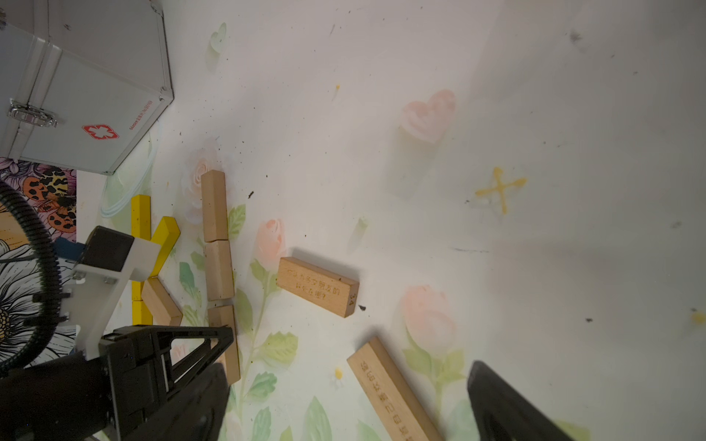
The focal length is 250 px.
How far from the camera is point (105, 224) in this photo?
48.6 centimetres

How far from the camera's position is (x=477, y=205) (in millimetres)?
157

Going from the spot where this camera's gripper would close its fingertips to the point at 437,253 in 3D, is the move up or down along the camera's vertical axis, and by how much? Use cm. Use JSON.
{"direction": "up", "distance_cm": 3.6}

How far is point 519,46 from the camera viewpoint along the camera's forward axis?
0.490 ft

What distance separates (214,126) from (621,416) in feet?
1.34

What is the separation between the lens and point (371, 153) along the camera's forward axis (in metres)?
0.20

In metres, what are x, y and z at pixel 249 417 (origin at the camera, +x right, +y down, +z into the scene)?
(-0.101, 0.183, 0.258)

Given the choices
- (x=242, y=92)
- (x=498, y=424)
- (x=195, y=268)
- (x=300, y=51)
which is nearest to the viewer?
(x=498, y=424)

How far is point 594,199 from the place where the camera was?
0.13 metres

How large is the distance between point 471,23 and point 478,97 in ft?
0.16

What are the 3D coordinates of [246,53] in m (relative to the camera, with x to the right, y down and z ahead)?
(-0.114, -0.188, 0.281)

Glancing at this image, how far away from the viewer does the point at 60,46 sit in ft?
0.89

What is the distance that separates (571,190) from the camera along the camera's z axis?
13.5cm

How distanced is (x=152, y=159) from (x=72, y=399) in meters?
0.34

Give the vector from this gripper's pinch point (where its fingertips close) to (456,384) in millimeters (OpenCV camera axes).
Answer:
(71, 42, 64)

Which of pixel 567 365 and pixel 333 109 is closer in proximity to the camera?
pixel 567 365

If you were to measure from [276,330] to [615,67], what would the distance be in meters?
0.29

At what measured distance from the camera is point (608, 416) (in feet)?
0.41

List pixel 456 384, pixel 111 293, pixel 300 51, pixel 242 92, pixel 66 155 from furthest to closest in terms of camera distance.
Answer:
1. pixel 66 155
2. pixel 242 92
3. pixel 300 51
4. pixel 111 293
5. pixel 456 384

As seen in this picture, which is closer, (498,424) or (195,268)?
(498,424)

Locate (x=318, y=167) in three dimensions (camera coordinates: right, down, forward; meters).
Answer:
(-0.025, -0.053, 0.223)

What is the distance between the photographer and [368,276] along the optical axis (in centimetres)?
19.4

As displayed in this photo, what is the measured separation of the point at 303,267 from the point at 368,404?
0.11 meters

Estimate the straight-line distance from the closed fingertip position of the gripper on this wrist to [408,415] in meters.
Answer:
0.10

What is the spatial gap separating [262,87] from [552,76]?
0.819ft

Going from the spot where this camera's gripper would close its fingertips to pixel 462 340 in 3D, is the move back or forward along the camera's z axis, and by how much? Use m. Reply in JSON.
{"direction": "forward", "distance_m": 0.064}

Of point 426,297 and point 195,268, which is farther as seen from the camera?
point 195,268
